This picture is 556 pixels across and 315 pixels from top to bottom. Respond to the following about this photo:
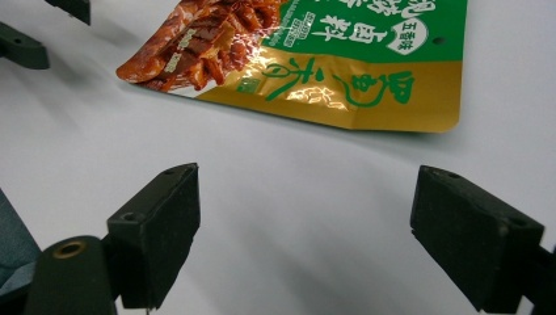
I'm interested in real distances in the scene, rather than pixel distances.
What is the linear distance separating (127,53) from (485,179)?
0.272 meters

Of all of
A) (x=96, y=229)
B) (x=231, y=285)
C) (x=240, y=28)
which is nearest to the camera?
(x=231, y=285)

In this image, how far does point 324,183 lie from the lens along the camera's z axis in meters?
0.153

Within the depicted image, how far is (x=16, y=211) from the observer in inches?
6.74

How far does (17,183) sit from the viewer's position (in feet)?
0.598

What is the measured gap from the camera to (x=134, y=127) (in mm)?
194

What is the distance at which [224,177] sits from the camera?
0.534ft

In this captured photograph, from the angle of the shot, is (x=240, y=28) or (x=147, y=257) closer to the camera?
(x=147, y=257)

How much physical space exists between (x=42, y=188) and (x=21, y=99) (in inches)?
4.04

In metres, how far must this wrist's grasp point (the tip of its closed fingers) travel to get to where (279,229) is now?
0.043

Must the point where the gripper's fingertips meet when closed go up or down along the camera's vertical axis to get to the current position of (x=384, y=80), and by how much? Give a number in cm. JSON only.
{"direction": "up", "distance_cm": 5.4}

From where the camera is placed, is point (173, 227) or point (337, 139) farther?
point (337, 139)

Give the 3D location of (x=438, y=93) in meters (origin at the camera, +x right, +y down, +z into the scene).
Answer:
(0.089, -0.035, 0.156)

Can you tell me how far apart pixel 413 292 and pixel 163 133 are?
6.54 inches

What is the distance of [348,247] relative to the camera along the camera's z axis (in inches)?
5.26

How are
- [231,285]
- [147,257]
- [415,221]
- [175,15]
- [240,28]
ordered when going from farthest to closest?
[175,15] > [240,28] > [231,285] > [415,221] > [147,257]

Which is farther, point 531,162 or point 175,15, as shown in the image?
point 175,15

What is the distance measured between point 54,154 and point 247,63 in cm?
14.5

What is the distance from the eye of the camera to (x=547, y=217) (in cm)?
12.9

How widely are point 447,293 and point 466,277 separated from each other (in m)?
0.058

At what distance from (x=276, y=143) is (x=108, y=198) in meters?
0.104

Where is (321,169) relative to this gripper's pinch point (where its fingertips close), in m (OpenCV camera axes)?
(0.016, 0.000, 0.045)

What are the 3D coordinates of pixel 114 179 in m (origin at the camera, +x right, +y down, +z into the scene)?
(-0.099, 0.013, 0.173)

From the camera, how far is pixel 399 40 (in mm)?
194

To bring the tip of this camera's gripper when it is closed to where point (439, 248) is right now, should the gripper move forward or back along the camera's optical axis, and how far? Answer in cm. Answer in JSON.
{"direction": "back", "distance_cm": 3.1}

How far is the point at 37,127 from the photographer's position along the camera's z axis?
208 mm

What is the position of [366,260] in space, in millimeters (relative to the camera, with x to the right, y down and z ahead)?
(41, 47, 130)
